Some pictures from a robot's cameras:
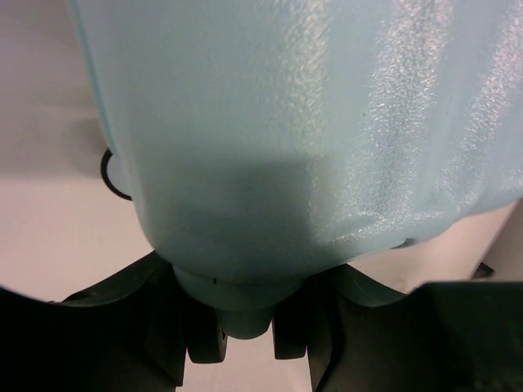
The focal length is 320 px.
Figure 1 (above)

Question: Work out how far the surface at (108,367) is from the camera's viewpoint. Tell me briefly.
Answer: Looks like 6.2 centimetres.

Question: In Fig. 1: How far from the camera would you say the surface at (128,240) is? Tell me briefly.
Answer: Roughly 32.4 centimetres.

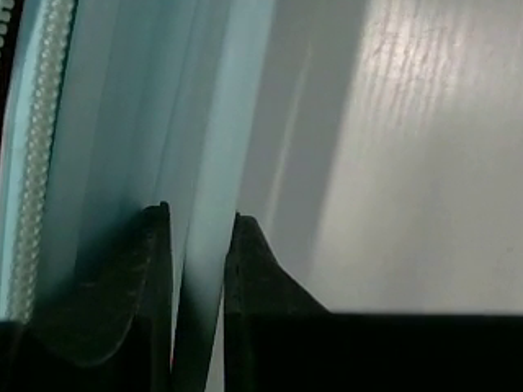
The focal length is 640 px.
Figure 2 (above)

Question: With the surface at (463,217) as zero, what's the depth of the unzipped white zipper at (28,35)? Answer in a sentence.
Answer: That's about -6.7 centimetres.

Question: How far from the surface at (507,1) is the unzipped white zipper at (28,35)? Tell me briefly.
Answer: roughly 12.9 centimetres

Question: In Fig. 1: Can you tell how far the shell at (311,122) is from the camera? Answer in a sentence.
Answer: It's roughly 7.0 centimetres from the lens.

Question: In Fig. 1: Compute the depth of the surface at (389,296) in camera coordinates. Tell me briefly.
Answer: About 7.3 centimetres from the camera.

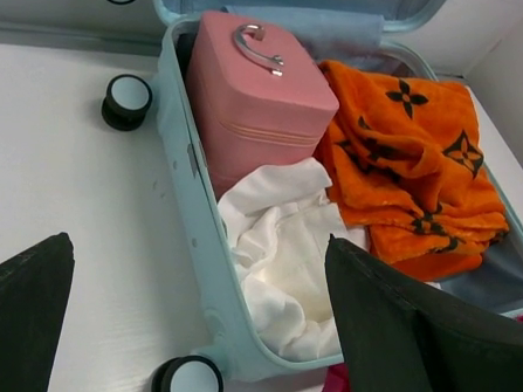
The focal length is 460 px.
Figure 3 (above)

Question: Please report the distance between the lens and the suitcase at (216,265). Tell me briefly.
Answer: Roughly 42.0 centimetres.

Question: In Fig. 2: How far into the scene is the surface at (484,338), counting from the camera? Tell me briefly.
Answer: Depth: 3.4 centimetres.

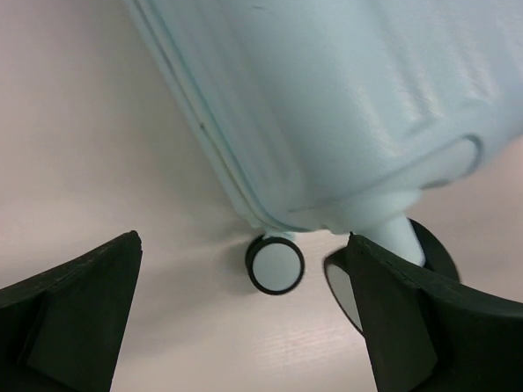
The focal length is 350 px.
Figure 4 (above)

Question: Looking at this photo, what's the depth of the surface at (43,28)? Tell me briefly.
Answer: Depth: 34.0 centimetres.

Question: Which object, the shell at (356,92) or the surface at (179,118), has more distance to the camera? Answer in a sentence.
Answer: My answer is the surface at (179,118).

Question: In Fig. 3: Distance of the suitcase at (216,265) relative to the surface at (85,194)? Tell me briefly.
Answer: Looks like 18.2 centimetres.

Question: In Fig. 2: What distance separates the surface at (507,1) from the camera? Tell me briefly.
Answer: Approximately 17.6 centimetres.

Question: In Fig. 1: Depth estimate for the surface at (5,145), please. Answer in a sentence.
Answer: It's 24.4 centimetres away.

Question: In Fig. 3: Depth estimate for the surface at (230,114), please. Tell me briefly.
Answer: Looks like 42.8 centimetres.

